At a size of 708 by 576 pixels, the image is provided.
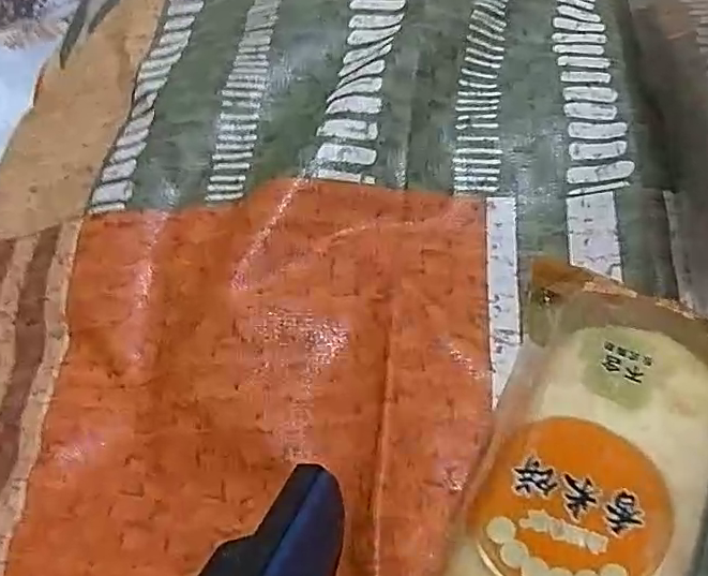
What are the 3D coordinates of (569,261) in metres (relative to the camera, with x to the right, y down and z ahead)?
(0.048, -0.006, 0.142)

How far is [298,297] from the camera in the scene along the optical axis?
5.61 inches

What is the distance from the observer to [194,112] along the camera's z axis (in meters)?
0.18

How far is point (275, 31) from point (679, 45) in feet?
0.37

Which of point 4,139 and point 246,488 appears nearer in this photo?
point 246,488

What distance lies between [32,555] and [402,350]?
9.8 centimetres

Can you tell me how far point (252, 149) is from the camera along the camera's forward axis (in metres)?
0.17

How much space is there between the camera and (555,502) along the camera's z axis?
87mm

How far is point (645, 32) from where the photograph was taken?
172 mm

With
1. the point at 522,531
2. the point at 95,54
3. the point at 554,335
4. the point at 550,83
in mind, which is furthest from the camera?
the point at 95,54

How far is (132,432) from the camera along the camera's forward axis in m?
0.14

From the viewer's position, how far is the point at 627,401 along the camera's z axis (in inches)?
3.87

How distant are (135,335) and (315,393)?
0.174ft

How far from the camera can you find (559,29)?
6.91 inches

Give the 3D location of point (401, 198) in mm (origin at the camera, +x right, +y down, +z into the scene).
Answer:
(11, -21, 152)

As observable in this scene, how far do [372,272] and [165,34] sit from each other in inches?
4.74

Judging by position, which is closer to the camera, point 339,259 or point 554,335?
point 554,335

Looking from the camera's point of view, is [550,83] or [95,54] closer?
[550,83]

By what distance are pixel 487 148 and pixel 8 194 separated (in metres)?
0.16

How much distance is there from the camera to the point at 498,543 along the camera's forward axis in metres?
0.08

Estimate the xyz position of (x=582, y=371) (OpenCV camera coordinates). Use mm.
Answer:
(37, 14, 102)

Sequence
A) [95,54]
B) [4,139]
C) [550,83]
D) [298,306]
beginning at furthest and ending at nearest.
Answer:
[4,139], [95,54], [550,83], [298,306]

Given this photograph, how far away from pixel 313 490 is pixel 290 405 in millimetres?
27
